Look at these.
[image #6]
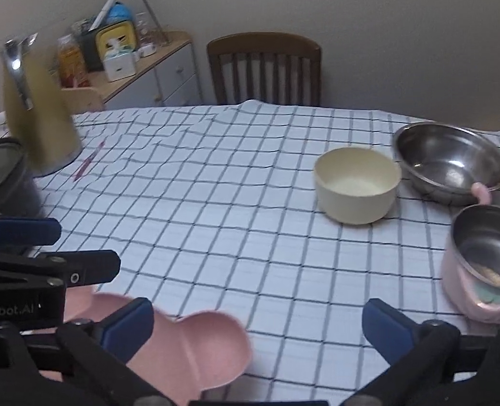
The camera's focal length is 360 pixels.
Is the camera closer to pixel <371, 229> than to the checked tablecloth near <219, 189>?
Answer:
Yes.
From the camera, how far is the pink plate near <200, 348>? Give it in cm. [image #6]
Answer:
28.9
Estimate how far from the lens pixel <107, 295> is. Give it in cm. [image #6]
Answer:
31.8
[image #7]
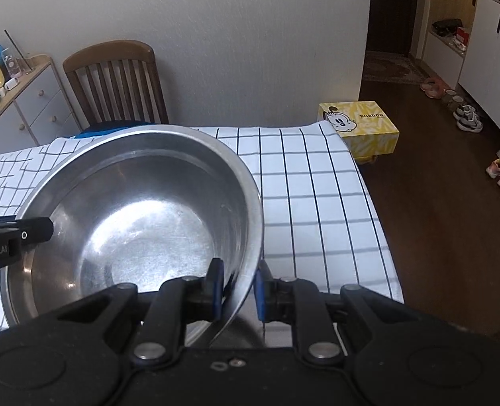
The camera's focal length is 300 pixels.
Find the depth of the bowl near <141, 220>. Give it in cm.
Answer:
20.0
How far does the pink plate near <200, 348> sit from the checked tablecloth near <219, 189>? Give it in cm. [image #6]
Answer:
28.3
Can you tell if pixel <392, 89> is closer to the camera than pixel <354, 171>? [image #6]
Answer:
No.
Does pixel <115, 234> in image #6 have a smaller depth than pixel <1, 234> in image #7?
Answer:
No.
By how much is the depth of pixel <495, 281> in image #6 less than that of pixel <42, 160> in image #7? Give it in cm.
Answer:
20.9
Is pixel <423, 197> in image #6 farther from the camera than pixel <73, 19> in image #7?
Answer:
No.
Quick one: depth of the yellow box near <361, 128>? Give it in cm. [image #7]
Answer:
105.3
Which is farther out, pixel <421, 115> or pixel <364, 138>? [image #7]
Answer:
pixel <421, 115>
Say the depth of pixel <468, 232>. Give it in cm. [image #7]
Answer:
116.7
